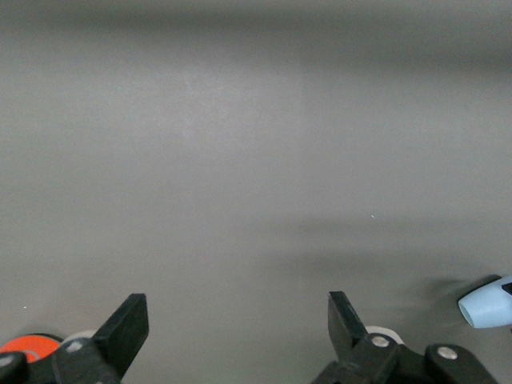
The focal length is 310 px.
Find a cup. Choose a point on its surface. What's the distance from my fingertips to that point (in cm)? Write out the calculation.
Where the fingertips would meet: pixel (239, 312), depth ≈ 16.4 cm
Cup: pixel (487, 305), depth ≈ 57.8 cm
Ahead = object depth - fingertip depth = 57.8 - 16.4 = 41.4 cm
Right of the fingertips ≈ 44.1 cm
Down from the fingertips ≈ 14.4 cm
Straight-line distance = √(ahead² + right² + down²) = √(41.4² + 44.1² + 14.4²) = 62.2 cm
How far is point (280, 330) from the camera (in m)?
0.62
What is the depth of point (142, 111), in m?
0.57
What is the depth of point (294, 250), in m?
0.60
